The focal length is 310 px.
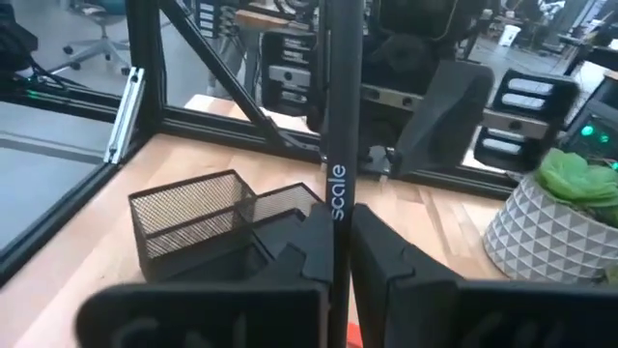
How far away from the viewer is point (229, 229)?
0.325 meters

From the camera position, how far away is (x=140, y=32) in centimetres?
44.4

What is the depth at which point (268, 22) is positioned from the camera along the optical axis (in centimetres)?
159.6

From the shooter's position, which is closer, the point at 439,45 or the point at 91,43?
the point at 439,45

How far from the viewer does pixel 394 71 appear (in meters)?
0.198

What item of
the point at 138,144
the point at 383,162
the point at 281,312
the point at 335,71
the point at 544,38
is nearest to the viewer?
the point at 281,312

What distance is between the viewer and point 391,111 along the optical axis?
0.204m

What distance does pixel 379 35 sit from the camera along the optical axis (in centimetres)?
19.9

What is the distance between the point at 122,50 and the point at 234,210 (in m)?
3.013

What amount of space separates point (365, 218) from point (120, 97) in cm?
61.2

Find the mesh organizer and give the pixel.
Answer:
(217,217)

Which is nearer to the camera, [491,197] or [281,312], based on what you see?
[281,312]

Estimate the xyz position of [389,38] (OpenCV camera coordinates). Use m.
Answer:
(0.052, -0.086, 0.197)

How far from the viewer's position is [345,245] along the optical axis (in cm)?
9.7

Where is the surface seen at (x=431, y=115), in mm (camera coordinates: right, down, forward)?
(61, -29, 154)

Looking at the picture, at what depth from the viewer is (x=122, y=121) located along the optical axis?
0.460 meters

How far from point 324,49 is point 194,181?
18.4 centimetres

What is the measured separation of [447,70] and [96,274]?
35.6 cm

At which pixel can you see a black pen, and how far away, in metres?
(340, 116), 0.099 metres
